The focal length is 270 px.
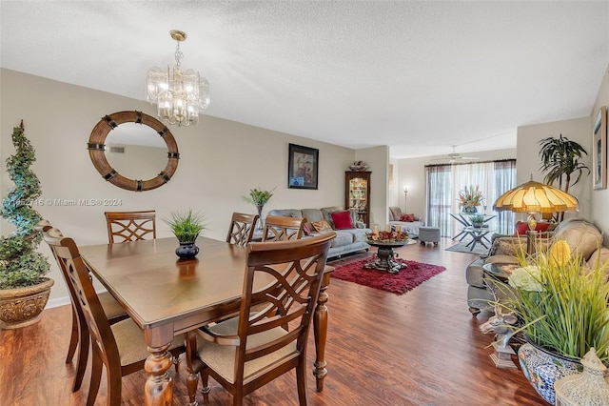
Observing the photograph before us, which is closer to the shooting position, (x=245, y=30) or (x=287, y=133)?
(x=245, y=30)

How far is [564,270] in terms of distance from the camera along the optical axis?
4.07 feet

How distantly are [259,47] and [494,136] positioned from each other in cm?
532

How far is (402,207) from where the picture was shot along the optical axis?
8781 millimetres

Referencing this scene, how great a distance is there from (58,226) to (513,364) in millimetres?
4415

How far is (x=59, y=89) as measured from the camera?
2932 millimetres

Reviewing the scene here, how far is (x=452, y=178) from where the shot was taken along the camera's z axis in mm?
7637

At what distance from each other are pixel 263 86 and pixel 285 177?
2.47m

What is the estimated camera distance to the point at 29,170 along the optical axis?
275 centimetres

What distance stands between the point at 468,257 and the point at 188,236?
17.2 ft

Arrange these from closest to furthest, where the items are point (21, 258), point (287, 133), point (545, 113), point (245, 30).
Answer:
1. point (245, 30)
2. point (21, 258)
3. point (545, 113)
4. point (287, 133)

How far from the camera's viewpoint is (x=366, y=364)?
1.93 metres

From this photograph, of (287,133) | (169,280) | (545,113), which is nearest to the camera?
(169,280)

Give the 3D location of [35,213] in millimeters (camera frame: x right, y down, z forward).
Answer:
(-2580, 105, 2570)

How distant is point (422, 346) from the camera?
2160 mm

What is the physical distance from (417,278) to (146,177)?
157 inches

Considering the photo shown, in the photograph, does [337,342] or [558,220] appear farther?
[558,220]

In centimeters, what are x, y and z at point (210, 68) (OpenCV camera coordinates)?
(-91, -130, 259)

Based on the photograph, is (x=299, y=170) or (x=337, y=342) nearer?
(x=337, y=342)

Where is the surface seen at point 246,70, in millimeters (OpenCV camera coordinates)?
(-565, -1302, 2627)

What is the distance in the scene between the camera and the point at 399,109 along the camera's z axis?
3.77m

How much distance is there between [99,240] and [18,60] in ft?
6.35

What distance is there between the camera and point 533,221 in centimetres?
206
